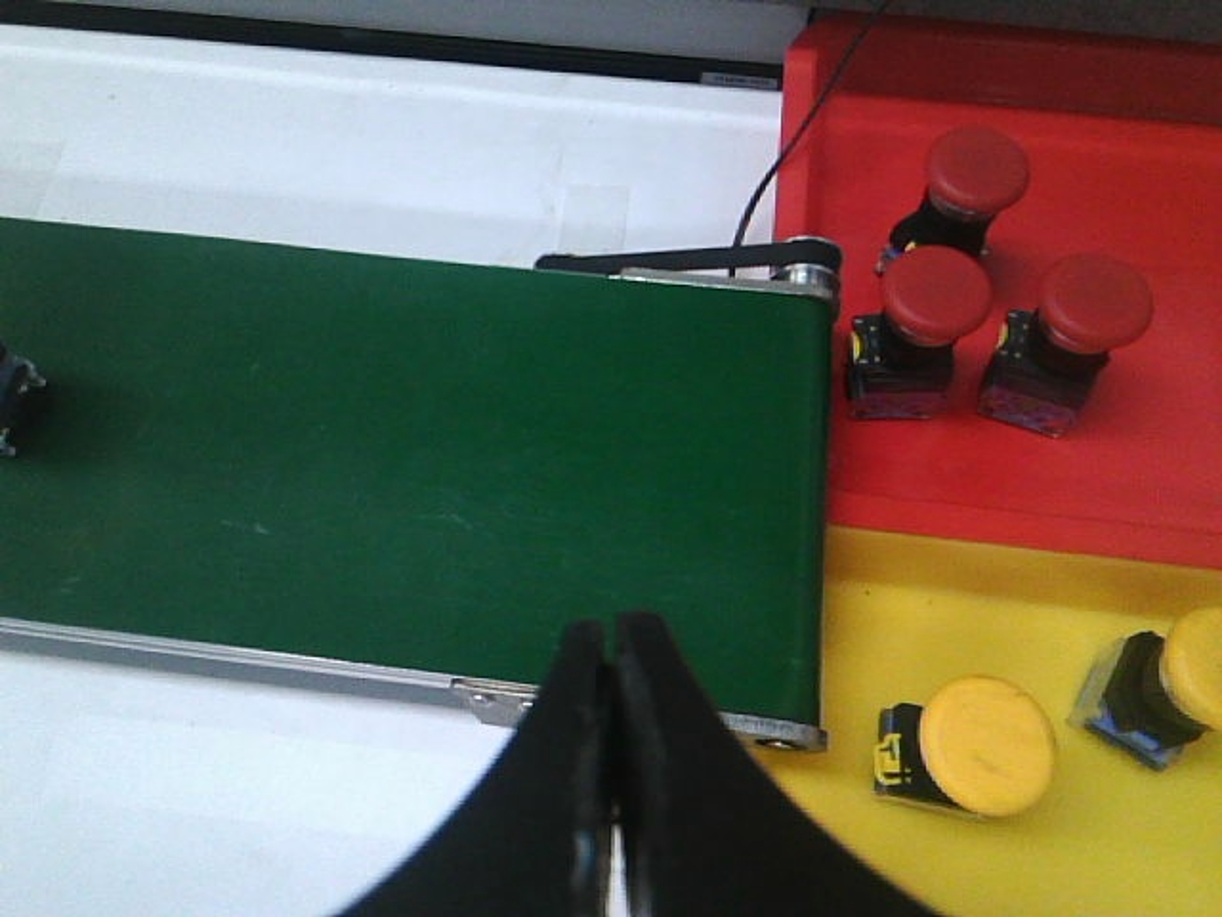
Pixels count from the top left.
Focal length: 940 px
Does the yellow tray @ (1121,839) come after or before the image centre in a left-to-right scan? after
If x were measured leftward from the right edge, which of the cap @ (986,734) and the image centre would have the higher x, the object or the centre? the centre
